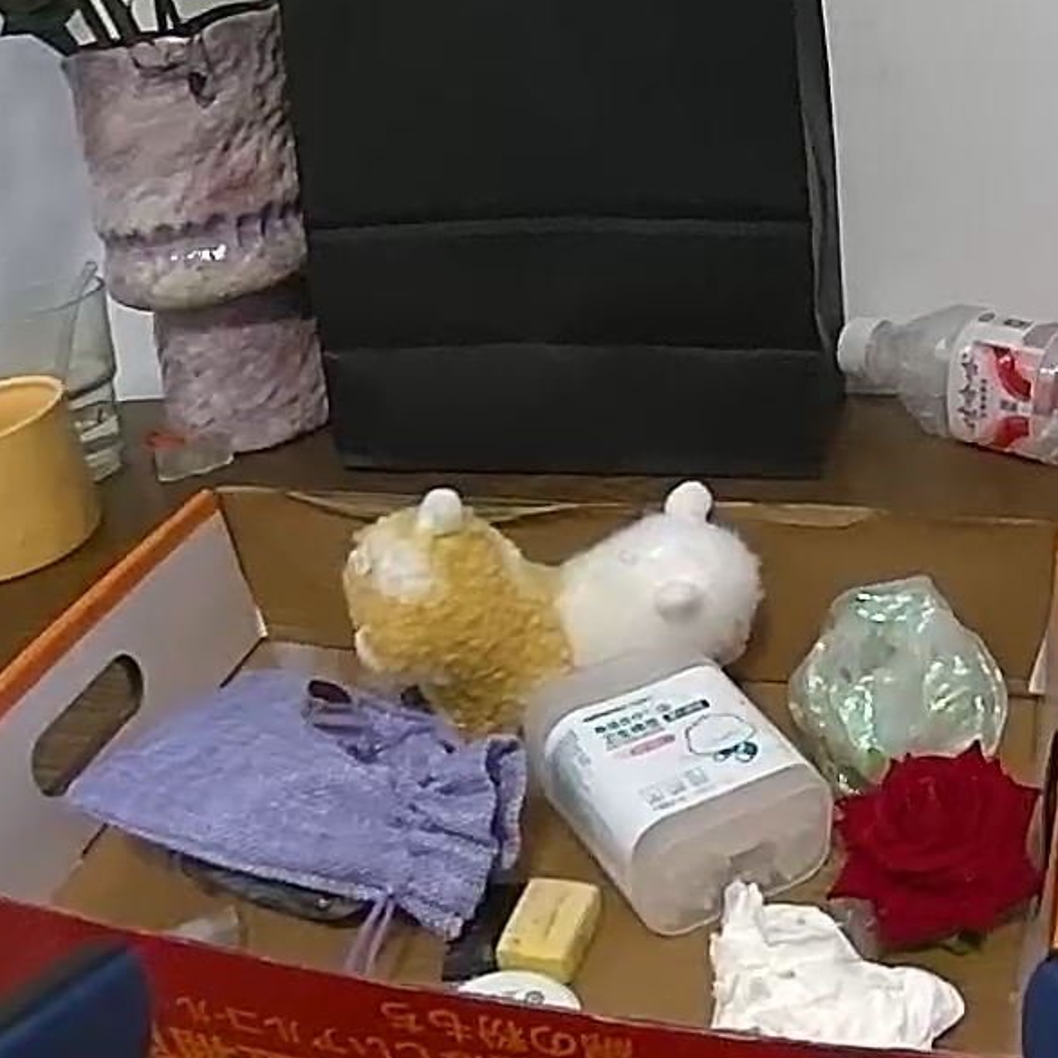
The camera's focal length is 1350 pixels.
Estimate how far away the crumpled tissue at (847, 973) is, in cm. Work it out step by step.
Physical size ≈ 6.4 cm
Edges: (709, 954), (956, 988)
Apparent size = √((956 - 709)² + (988 - 954)²) = 249 px
Depth = focal length × physical size / apparent size = 1350 × 6.4 / 249 = 34.7 cm
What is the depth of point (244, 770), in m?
0.395
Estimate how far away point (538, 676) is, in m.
0.435
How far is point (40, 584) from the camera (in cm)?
63.9
